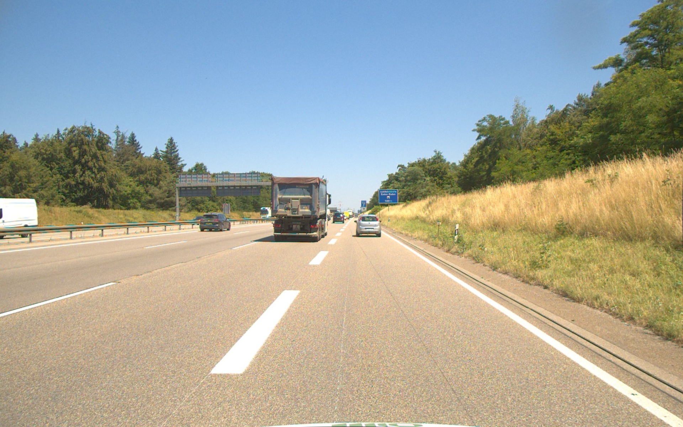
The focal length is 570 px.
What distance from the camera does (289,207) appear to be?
29.2m

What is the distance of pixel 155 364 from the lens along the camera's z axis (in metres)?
5.85

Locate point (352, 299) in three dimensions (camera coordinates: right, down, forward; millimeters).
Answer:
(91, 1534, 10292)

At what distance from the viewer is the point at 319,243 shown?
94.3 ft

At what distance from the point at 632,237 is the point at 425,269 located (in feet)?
17.6

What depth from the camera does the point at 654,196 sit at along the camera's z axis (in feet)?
43.3

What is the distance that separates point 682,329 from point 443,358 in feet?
10.4

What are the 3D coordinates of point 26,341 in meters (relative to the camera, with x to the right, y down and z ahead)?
(-3.79, 1.48, 6.79)

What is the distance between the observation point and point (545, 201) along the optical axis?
1977 cm

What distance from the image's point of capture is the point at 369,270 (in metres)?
15.5

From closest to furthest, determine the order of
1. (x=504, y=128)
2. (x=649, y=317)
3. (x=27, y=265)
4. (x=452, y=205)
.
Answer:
1. (x=649, y=317)
2. (x=27, y=265)
3. (x=452, y=205)
4. (x=504, y=128)

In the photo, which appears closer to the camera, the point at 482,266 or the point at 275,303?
the point at 275,303

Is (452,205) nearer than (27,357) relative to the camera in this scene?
No

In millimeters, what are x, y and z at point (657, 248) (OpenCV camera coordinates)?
(5968, 701, 11058)

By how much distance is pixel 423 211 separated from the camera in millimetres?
50655

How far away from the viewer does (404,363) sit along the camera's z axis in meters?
5.95

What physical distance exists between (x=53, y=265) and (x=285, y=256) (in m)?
7.22

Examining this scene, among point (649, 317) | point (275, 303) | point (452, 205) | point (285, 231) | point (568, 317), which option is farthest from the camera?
point (452, 205)

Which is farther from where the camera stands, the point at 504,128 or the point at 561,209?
the point at 504,128

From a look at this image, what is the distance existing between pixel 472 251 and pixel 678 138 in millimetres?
19902

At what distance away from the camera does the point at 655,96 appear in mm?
32417

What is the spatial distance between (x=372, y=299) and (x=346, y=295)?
636 mm

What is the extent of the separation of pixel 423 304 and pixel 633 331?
3346 mm
